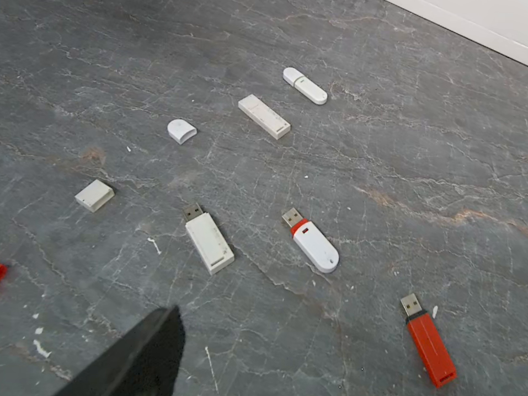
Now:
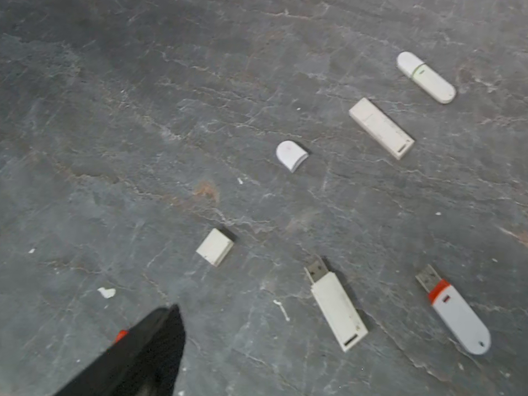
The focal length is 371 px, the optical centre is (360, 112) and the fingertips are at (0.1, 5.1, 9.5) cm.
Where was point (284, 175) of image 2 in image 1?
[172, 146]
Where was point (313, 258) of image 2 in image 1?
[191, 205]
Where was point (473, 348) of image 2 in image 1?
[324, 266]
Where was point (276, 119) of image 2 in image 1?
[171, 107]
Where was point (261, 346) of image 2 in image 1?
[129, 274]
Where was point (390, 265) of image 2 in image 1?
[261, 211]
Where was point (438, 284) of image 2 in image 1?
[299, 221]
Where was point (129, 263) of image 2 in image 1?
out of view
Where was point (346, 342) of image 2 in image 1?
[212, 263]
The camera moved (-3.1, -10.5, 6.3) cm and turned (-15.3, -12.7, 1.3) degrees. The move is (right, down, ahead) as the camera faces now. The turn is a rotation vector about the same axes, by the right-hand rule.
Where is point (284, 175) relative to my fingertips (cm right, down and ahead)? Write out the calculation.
In image 1: (172, 146)
Lens distortion: small
With the camera's turn undone = (172, 146) rotated by (15.3, 12.7, -1.3) degrees = (265, 50)
Parallax in y = 50 − 175 = -125 px
Pixels from centre = 50 − 112 = -62 px
Depth = (focal length × move down − pixels from centre × move ahead) / parallax = (371 × (-10.5) − (-62) × 6.3) / (-125) = (-3895.5 − (-390.6)) / (-125) = -3504.9 / (-125) = 28.0 cm
Right of the camera ≈ -5.8 cm
Down from the camera ≈ 4.4 cm
From the fingertips = (right, down, depth) − fingertips = (-5.8, 4.4, 28.0) − (0.1, 5.1, 9.5) = (-5.9, -0.7, 18.5) cm
Between the fingers? no
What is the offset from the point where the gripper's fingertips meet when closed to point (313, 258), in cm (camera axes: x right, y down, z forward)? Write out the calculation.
In image 1: (191, 205)
Lens distortion: small
With the camera's turn undone = (191, 205) rotated by (15.3, 12.7, -1.3) degrees = (287, 103)
Parallax in y = 103 − 258 = -155 px
Pixels from centre = 103 − 112 = -9 px
Depth = (focal length × move down − pixels from centre × move ahead) / parallax = (371 × (-10.5) − (-9) × 6.3) / (-155) = (-3895.5 − (-56.7)) / (-155) = -3838.8 / (-155) = 24.8 cm
Right of the camera ≈ -3.2 cm
Down from the camera ≈ 9.1 cm
From the fingertips = (right, down, depth) − fingertips = (-3.2, 9.1, 24.8) − (0.1, 5.1, 9.5) = (-3.3, 4.0, 15.3) cm
Between the fingers? no
